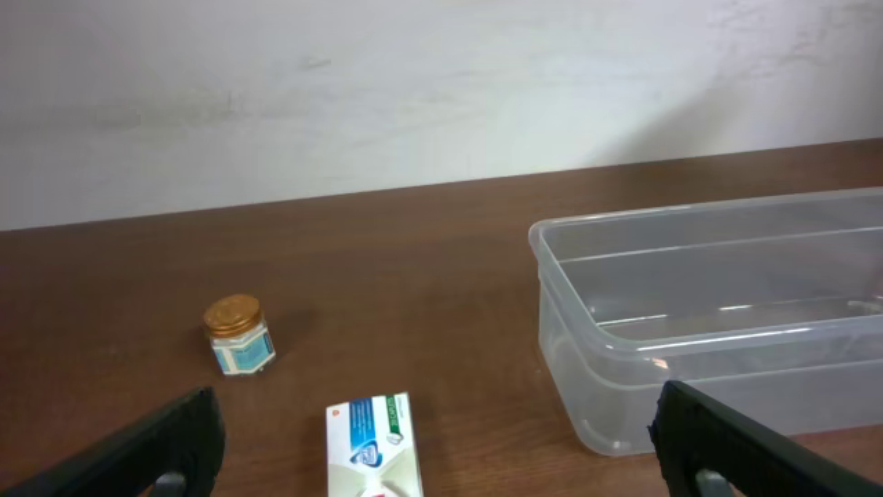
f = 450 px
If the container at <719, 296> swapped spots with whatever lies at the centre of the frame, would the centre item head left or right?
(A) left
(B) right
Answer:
(B)
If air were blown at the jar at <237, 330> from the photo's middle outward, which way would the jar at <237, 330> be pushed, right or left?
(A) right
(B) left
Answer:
(B)
